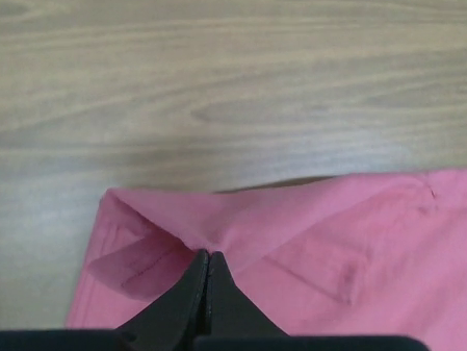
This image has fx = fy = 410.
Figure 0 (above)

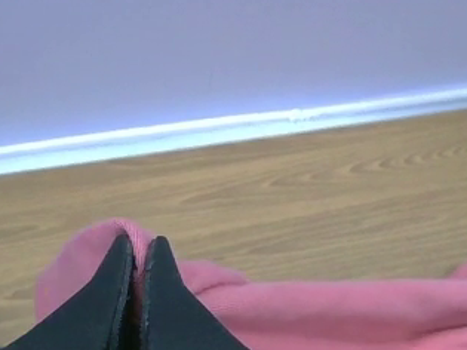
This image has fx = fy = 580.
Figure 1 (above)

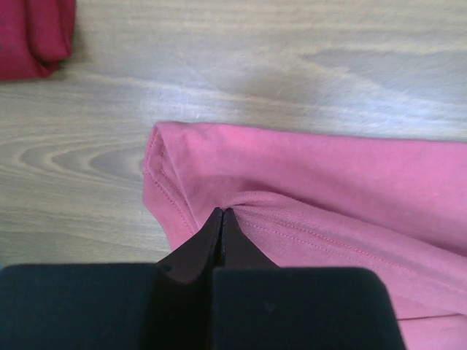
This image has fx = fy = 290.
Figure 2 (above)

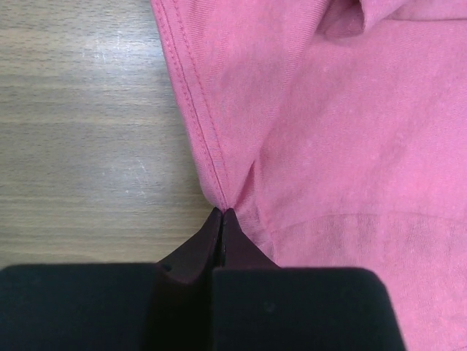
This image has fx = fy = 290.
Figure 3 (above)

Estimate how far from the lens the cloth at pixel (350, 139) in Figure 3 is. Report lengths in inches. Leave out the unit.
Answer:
6.1
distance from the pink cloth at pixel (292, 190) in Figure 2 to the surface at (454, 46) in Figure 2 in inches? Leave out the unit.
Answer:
5.1
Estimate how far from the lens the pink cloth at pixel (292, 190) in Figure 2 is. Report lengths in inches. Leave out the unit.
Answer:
7.5
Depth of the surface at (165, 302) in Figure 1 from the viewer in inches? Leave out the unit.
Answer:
3.8
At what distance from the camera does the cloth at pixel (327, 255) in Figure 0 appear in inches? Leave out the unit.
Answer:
10.5
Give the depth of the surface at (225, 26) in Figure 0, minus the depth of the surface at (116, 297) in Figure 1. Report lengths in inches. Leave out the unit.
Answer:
6.3
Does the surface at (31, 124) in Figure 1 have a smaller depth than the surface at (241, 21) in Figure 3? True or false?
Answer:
False
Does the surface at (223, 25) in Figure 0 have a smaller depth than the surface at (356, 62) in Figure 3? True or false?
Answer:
False
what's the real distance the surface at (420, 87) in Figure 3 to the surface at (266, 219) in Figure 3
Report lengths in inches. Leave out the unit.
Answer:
4.2
